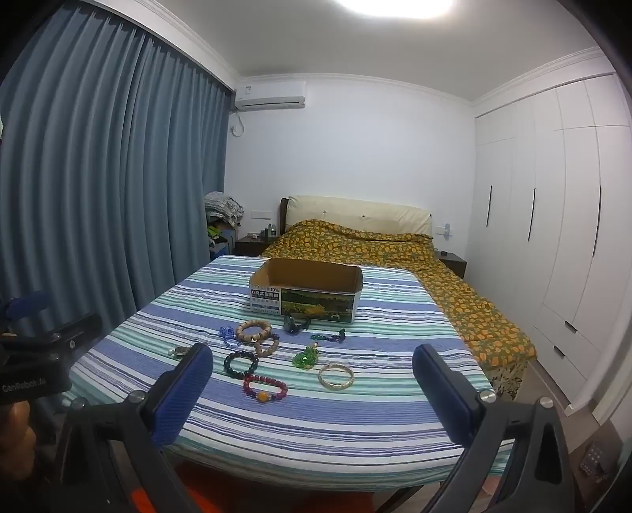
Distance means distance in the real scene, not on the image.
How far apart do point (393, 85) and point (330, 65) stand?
803mm

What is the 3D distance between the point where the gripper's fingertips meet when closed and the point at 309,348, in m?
0.376

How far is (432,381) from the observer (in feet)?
0.287

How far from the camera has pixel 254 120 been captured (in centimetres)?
245.0

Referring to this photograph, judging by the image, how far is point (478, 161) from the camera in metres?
2.268

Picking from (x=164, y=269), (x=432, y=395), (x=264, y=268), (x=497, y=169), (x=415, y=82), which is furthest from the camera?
(x=415, y=82)

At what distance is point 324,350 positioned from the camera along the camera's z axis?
1.625 ft

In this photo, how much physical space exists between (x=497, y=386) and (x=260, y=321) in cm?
117.2

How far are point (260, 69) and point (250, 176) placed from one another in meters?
1.392

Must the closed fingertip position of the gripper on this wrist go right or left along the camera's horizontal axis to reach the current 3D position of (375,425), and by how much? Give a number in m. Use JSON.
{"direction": "right", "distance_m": 0.097}

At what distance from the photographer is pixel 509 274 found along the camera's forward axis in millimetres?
1756

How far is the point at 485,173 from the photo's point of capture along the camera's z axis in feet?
7.000

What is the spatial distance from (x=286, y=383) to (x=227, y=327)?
0.757ft

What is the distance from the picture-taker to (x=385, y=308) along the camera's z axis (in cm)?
68.1

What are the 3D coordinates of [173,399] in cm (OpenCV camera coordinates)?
(-5.2, 4.8, 7.2)

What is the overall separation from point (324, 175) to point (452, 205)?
1.601 m

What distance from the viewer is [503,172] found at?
1787 millimetres

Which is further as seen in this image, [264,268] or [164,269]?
[164,269]

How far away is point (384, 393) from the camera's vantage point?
37.4 centimetres

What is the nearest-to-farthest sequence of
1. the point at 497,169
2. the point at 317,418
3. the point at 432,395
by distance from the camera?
the point at 432,395 < the point at 317,418 < the point at 497,169

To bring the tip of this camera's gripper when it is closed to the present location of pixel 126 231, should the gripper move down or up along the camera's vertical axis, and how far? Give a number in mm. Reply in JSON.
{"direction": "up", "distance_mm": 314}

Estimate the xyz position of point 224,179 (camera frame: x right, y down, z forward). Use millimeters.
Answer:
(-1084, -1161, 2729)

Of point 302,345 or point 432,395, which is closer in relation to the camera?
point 432,395

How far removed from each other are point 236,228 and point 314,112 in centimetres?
166.4

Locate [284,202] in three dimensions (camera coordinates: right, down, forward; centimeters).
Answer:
(-31.1, -81.1, 269.4)

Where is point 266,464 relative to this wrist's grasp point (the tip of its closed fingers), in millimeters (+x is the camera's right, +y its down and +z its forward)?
(-60, 215, 112)

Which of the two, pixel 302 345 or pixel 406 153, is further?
pixel 406 153
